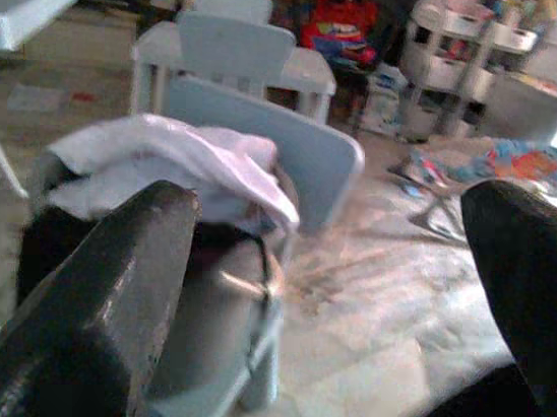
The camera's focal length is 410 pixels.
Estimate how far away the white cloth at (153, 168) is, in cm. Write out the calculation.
Real size: about 26.2 cm
Edge pixels: (64, 163), (274, 177)
Size in pixels = sqrt((274 - 64)^2 + (177 - 163)^2) = 210 px
Depth = focal length * real size / size in pixels = 410 * 26.2 / 210 = 51.2 cm
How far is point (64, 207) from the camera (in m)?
0.434
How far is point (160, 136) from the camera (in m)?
0.471
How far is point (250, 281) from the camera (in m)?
0.446
